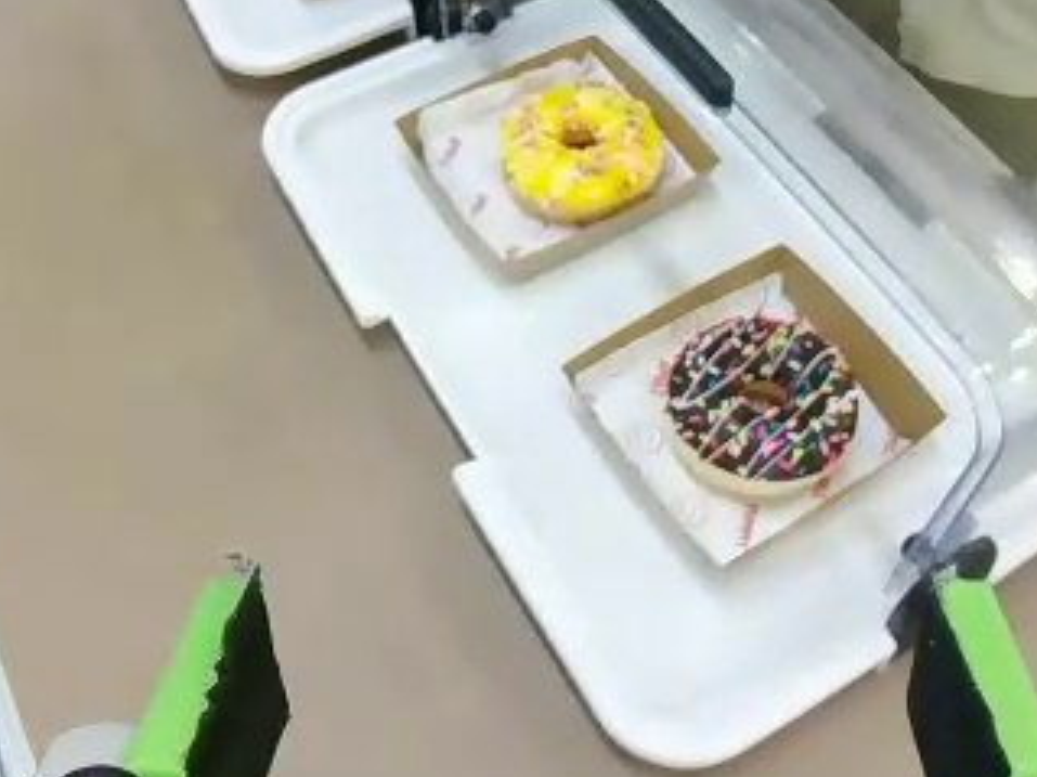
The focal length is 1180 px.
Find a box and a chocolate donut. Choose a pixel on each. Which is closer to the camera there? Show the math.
Box: at (599, 232), depth ≈ 64.4 cm
Chocolate donut: at (759, 395), depth ≈ 55.9 cm
Depths: 55.9 < 64.4
Closer to the camera: chocolate donut
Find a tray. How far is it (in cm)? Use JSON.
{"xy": [694, 658], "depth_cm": 50.8}
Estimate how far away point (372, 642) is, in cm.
52.5
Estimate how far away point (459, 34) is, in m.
0.726
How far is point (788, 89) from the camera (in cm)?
46.0
